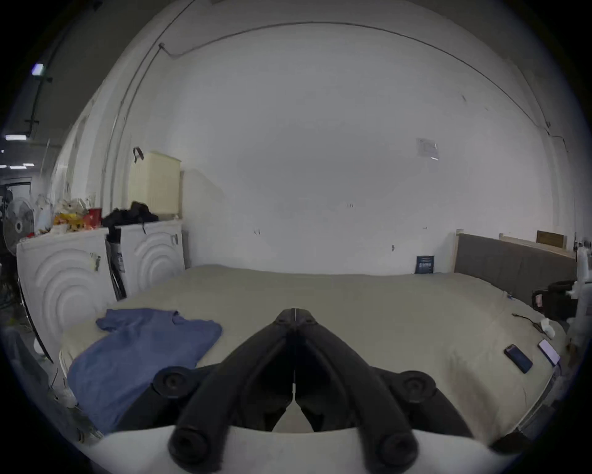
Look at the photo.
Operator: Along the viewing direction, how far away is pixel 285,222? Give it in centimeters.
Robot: 119.2 cm
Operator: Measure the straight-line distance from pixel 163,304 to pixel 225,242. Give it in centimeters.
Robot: 73.2 cm
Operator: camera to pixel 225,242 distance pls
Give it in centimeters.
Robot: 126.2 cm
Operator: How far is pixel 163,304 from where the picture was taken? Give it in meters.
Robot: 0.573 m
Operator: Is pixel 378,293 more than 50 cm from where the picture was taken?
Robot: yes
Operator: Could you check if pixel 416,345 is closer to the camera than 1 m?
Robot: yes
